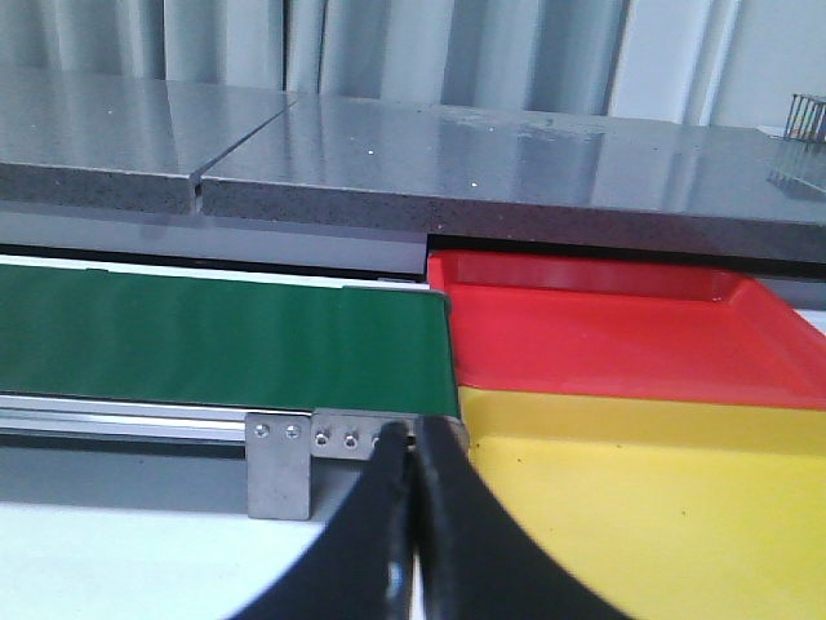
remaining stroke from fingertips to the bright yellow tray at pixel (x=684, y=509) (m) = 0.208
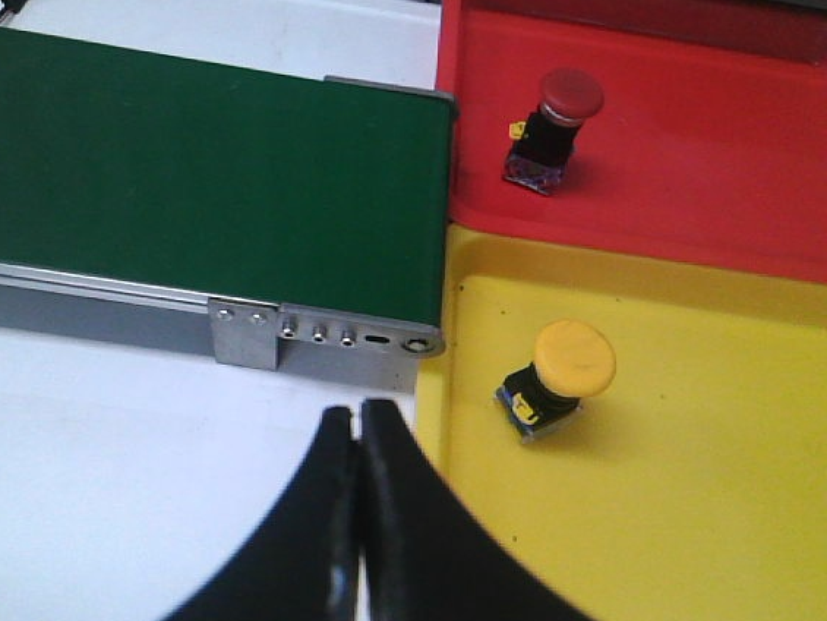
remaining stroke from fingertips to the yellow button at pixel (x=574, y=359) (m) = 0.192
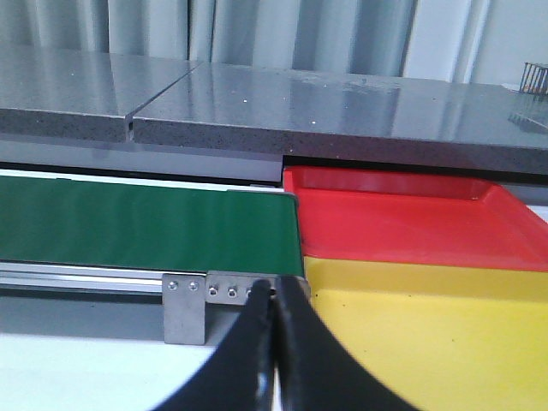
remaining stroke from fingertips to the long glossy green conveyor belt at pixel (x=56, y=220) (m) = 0.245
